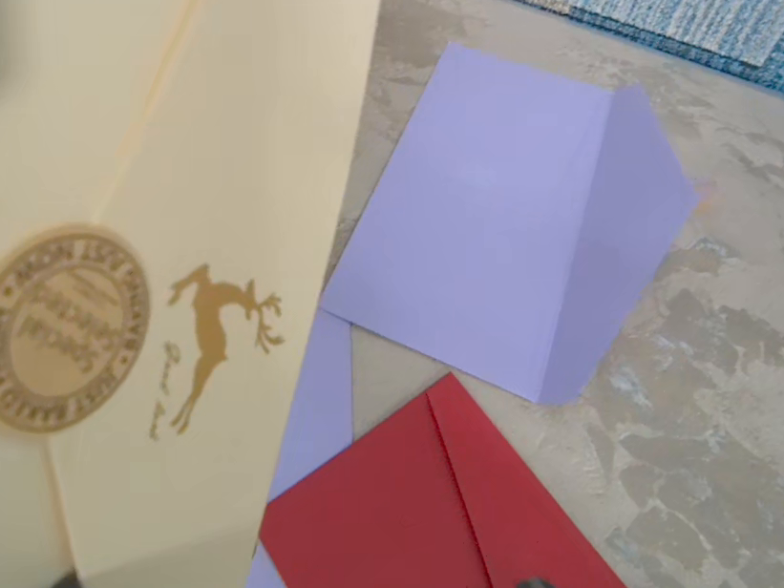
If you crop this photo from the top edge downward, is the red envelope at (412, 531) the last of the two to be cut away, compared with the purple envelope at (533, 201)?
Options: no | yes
yes
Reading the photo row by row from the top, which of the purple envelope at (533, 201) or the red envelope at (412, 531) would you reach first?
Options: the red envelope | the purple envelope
the purple envelope
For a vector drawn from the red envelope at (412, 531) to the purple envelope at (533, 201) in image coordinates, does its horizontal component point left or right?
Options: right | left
right
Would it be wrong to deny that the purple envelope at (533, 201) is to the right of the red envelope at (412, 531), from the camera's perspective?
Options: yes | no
yes
